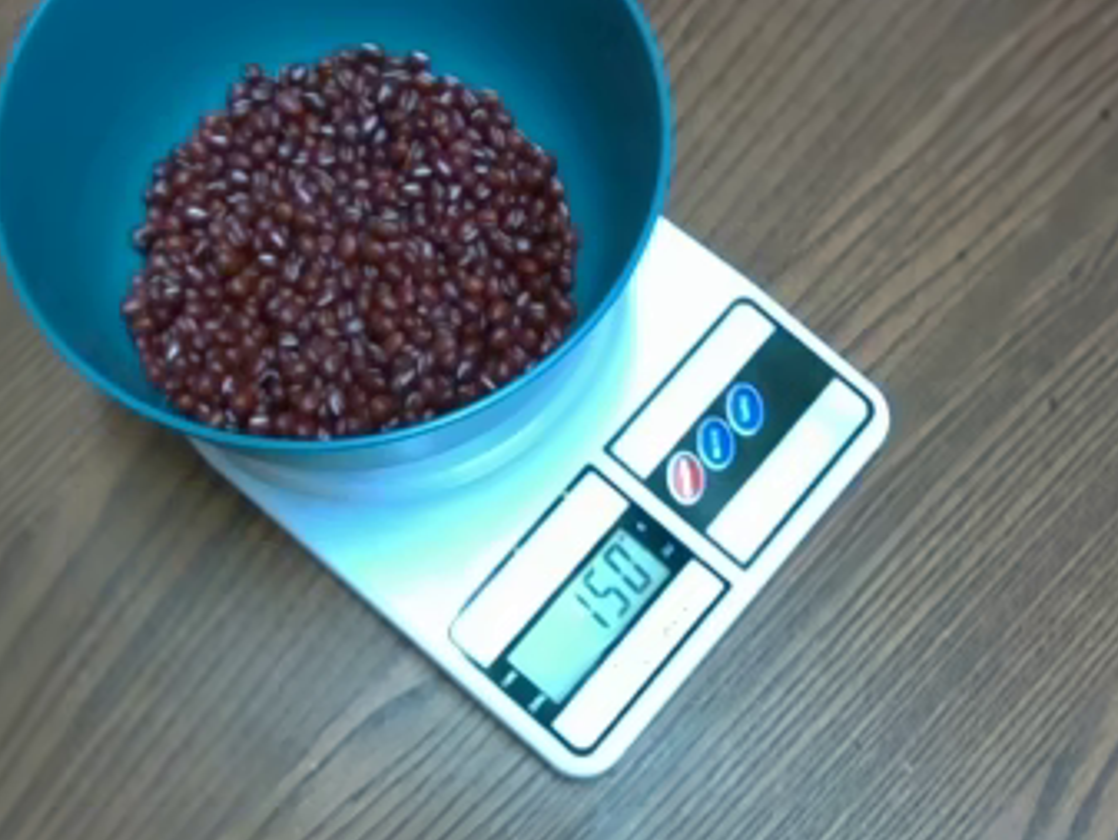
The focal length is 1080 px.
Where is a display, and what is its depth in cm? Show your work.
Pixel: (618, 582)
Edge pixels: (531, 683), (644, 549)
Apparent size = √((644 − 531)² + (683 − 549)²) = 175 px
True size ≈ 5.2 cm
Distance = focal length × true size / apparent size = 1080 × 5.2 / 175 = 32.1 cm
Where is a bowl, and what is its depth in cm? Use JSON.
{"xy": [147, 28], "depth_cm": 29.7}
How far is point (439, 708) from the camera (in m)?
0.326
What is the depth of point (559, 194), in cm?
31.2
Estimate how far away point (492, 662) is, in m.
0.310
